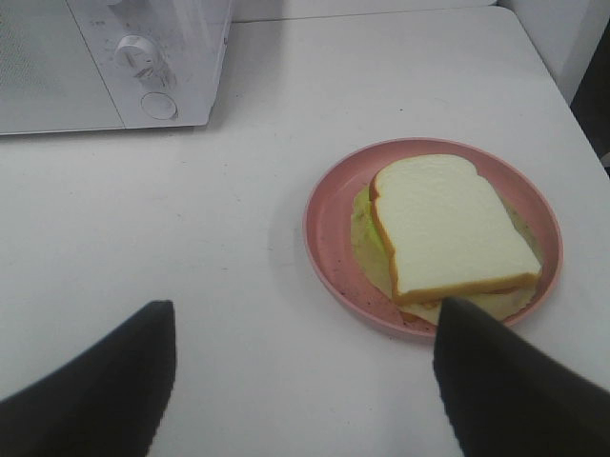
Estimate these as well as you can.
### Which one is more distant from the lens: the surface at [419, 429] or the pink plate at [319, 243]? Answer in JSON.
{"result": "pink plate at [319, 243]"}

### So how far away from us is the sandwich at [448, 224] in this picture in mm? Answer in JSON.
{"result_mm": 376}

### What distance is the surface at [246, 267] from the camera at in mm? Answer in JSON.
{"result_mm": 423}

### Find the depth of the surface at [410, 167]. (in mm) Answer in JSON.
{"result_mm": 417}

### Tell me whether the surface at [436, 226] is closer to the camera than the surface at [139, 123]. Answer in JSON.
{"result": true}

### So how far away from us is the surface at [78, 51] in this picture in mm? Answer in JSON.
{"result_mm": 457}

